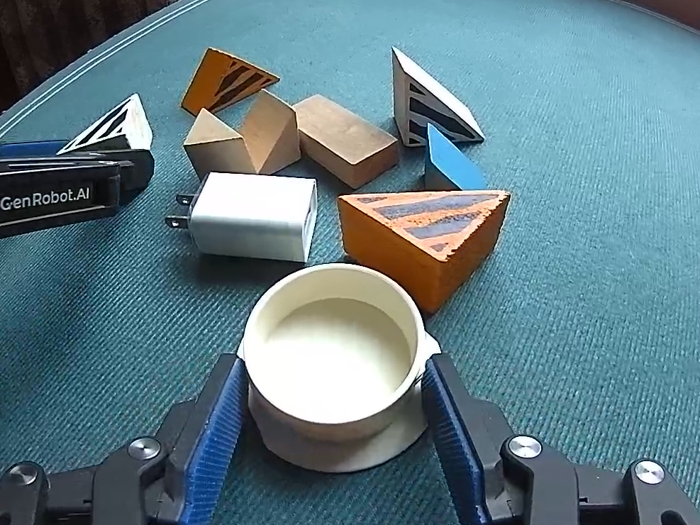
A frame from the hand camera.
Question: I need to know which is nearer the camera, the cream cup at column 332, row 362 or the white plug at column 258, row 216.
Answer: The cream cup is closer to the camera.

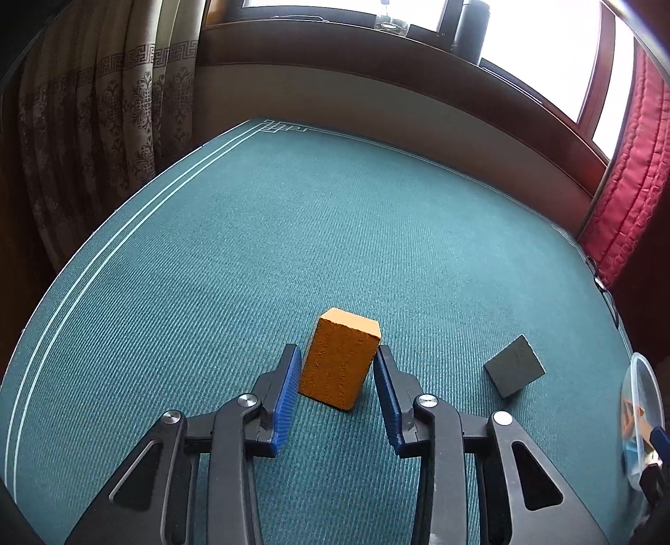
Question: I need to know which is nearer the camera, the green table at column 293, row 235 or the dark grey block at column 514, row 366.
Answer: The dark grey block is closer to the camera.

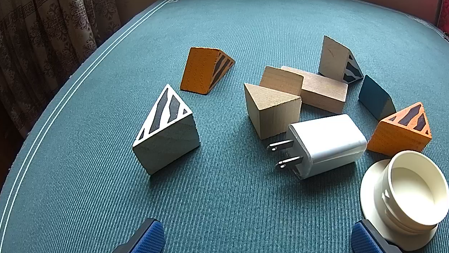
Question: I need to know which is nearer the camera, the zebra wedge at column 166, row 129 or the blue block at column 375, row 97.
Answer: The zebra wedge is closer to the camera.

